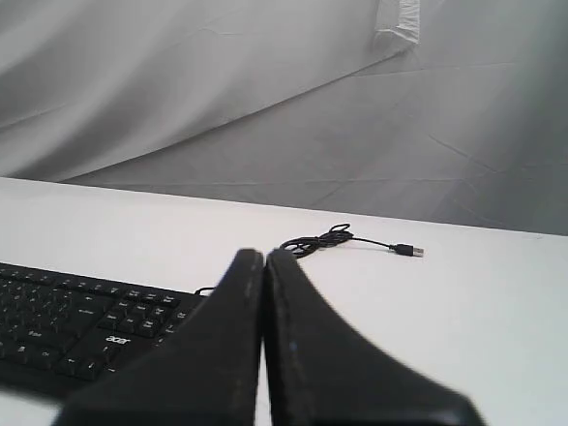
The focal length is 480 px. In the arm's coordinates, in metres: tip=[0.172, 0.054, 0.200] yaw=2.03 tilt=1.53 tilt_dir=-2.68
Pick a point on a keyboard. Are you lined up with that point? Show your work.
Keyboard: at (56, 319)
Going straight down, the gripper lands: below the image
Gap right in the image ≈ -0.186 m
Gap up in the image ≈ 0.258 m
Image right, in the arm's axes = (cos(yaw), sin(yaw)) = (cos(2.03), sin(2.03)) = (-0.443, 0.896)
Image up, in the arm's axes = (-sin(yaw), cos(yaw)) = (-0.896, -0.443)
Move = gap right * image right + gap up * image up = -0.186 * (-0.443, 0.896) + 0.258 * (-0.896, -0.443) = (-0.149, -0.281) m
Goal = tip + move = (0.172, 0.054) + (-0.149, -0.281) = (0.023, -0.227) m
Length of the move = sqrt((-0.149)^2 + (-0.281)^2) = 0.318 m
Lined up (within 0.02 m)? 0.318 >= 0.02, so no
